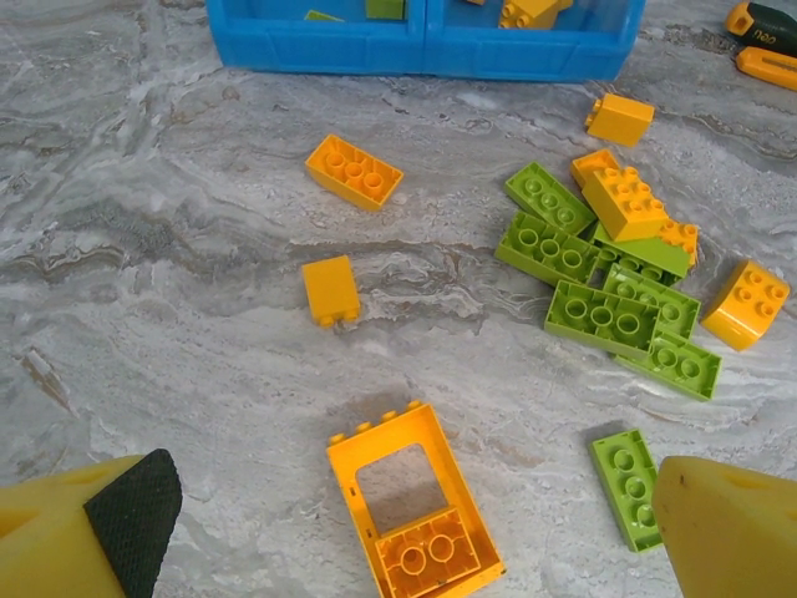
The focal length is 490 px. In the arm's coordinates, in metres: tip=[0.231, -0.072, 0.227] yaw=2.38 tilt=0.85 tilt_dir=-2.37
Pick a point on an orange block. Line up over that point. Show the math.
Orange block: at (742, 312)
Where the gripper would land: (397, 500)
Gap right in the picture ~ 0.228 m
Gap up in the picture ~ 0.114 m
Picture right, in the arm's axes = (cos(yaw), sin(yaw)) = (cos(2.38), sin(2.38)) = (-0.724, 0.690)
Picture up, in the arm's axes = (-sin(yaw), cos(yaw)) = (-0.690, -0.724)
Move = gap right * picture right + gap up * picture up = 0.228 * (-0.724, 0.690) + 0.114 * (-0.690, -0.724) = (-0.244, 0.075) m
New position = tip + move = (0.231, -0.072) + (-0.244, 0.075) = (-0.013, 0.003) m
Distance to move = sqrt((-0.244)**2 + 0.075**2) = 0.255 m
Lined up before moving (within 0.02 m)? 0.255 >= 0.02, so no
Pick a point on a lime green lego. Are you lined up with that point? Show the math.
Lime green lego: at (538, 248)
Where the gripper would land: (397, 500)
Gap right in the picture ~ 0.095 m
Gap up in the picture ~ 0.158 m
Picture right, in the arm's axes = (cos(yaw), sin(yaw)) = (cos(2.38), sin(2.38)) = (-0.724, 0.690)
Picture up, in the arm's axes = (-sin(yaw), cos(yaw)) = (-0.690, -0.724)
Move = gap right * picture right + gap up * picture up = 0.095 * (-0.724, 0.690) + 0.158 * (-0.690, -0.724) = (-0.178, -0.049) m
New position = tip + move = (0.231, -0.072) + (-0.178, -0.049) = (0.053, -0.121) m
Distance to move = sqrt((-0.178)**2 + (-0.049)**2) = 0.185 m
Lined up (within 0.02 m)? 0.185 >= 0.02, so no
